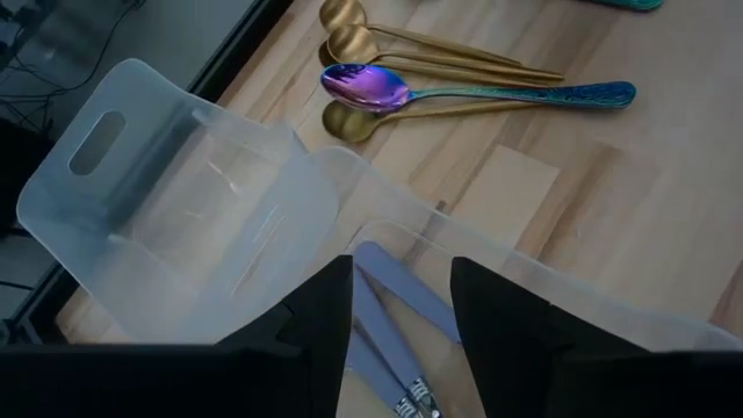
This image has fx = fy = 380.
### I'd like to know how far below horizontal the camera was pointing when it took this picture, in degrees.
about 62°

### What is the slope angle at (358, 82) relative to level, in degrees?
about 16°

